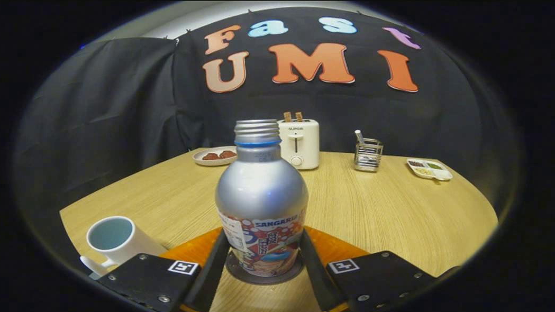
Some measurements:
Which sits further from the lens, the surface at <318, 76> or the surface at <159, 226>? Answer in a sentence.
For the surface at <159, 226> versus the surface at <318, 76>, the deeper object is the surface at <318, 76>.
Find which of the surface at <404, 124> and the silver metal bottle @ <261, 194> lies farther from the camera. Answer in a sentence.
Given the surface at <404, 124> and the silver metal bottle @ <261, 194>, the farther one from the lens is the surface at <404, 124>.
So how far is the wooden table @ <392, 210> from the silver metal bottle @ <261, 194> (m)? Answer in a sentence.
Between the wooden table @ <392, 210> and the silver metal bottle @ <261, 194>, the distance is 0.255m.
Describe what this picture shows in one sentence.
A gripper's fingers are on either side of an open silver bottle at a wooden table, with a mug, a toaster and other items around it and colourful letters on a dark backdrop.
I need to know which is nearer the camera, the wooden table @ <392, 210> or the white toaster @ <299, 143>. Answer in a sentence.
When the wooden table @ <392, 210> and the white toaster @ <299, 143> are compared by distance to the camera, the closer is the wooden table.
Gripper force sensor: 0.7 N
Report the gripper force reading.
0.7 N
Count the toasters in view.
There is one toaster.
State what task seems to be going on, as JSON with the key "task".
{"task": "grasping the silver bottle"}
